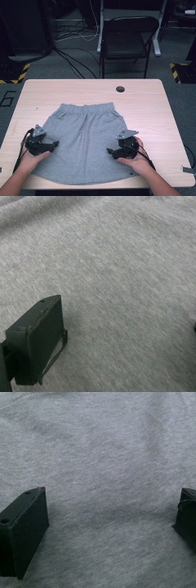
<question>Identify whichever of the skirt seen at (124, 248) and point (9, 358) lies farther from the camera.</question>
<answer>the skirt seen at (124, 248)</answer>
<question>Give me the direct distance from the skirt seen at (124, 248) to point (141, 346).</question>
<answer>2.8 inches</answer>
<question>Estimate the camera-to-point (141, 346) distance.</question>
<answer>3.7 inches</answer>
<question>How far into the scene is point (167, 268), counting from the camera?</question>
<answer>4.6 inches</answer>
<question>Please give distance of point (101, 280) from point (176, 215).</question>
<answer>3.4 inches</answer>
